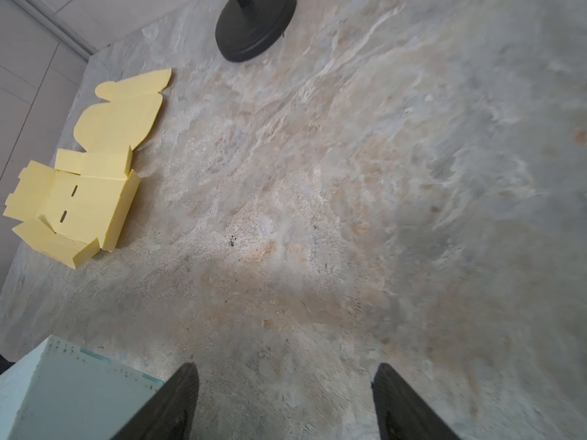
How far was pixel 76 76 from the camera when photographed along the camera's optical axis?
1.967 feet

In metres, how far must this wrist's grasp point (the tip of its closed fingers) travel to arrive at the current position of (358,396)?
0.11

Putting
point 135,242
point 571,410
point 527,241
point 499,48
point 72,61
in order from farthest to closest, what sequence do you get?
1. point 72,61
2. point 135,242
3. point 499,48
4. point 527,241
5. point 571,410

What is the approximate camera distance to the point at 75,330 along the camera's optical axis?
309mm

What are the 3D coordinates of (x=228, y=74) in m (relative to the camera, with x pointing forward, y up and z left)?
(0.335, 0.178, 0.088)

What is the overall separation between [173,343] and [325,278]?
0.17 m

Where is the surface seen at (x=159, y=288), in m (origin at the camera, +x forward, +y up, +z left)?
(0.270, -0.073, 0.153)

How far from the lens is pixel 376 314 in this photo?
0.583 feet

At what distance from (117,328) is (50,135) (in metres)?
0.54

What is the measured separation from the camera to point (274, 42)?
1.033 ft

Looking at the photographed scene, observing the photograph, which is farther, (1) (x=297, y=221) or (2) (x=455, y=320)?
(1) (x=297, y=221)

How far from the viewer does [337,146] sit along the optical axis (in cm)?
23.4

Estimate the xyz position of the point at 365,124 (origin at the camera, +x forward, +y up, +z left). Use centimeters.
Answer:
(23.0, 7.9, -6.3)

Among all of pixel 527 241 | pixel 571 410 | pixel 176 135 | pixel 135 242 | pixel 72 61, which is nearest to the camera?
pixel 571 410

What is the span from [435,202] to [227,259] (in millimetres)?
186

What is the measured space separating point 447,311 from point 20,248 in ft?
2.28

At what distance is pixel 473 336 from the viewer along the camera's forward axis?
0.504ft

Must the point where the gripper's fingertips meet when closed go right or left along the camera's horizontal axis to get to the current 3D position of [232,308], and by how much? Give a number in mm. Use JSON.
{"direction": "left", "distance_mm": 52}

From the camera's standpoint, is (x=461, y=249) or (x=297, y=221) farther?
(x=297, y=221)

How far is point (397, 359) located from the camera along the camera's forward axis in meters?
0.16

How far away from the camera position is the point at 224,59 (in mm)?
349

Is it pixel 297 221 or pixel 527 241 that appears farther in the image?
pixel 297 221

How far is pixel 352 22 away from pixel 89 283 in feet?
1.46

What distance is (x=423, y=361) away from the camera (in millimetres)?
159

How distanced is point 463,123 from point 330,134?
0.10 m

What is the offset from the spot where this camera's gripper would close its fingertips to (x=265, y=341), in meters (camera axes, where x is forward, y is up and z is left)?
(0.112, -0.040, 0.018)

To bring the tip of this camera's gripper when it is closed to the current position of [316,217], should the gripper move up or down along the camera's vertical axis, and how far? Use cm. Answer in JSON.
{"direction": "up", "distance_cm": 5.7}
